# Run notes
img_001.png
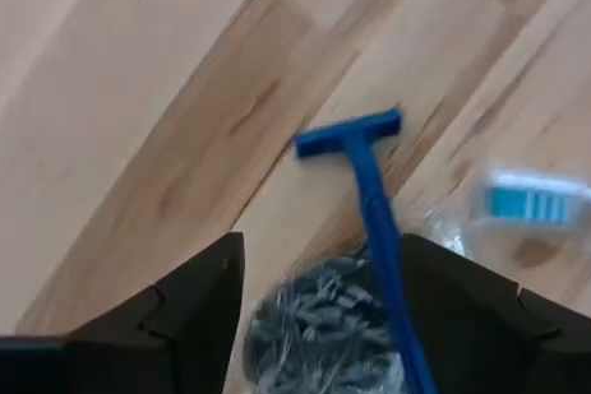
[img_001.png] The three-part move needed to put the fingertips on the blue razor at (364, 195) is 2 cm right, 0 cm up and 3 cm forward.
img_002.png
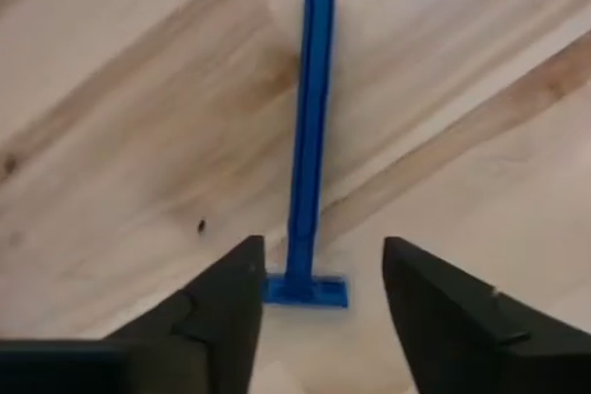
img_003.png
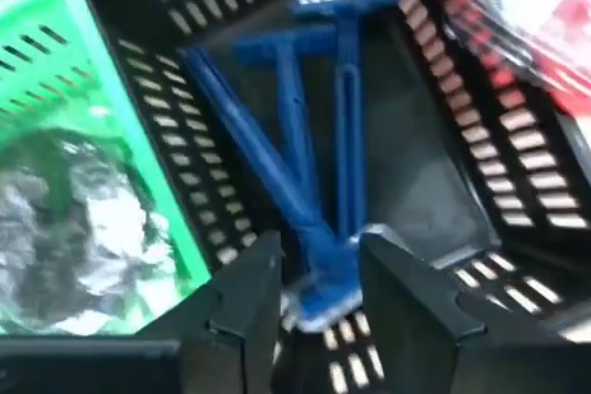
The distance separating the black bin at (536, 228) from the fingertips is 8 cm.
